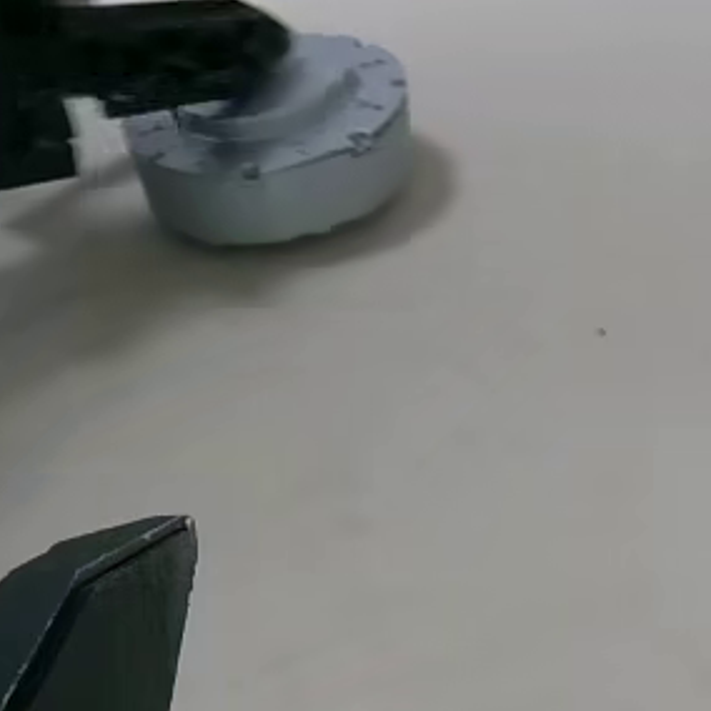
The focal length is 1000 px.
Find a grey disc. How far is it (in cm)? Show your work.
Position in the image: (271, 141)
Opposite edges: (156, 214), (406, 86)
Apparent size = sqrt((406 - 156)**2 + (214 - 86)**2) = 281 px
Real size ~ 9.0 cm
Distance = focal length * real size / apparent size = 1000 * 9.0 / 281 = 32.0 cm
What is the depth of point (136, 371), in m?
0.304
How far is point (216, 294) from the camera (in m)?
0.331
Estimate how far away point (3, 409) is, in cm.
29.7
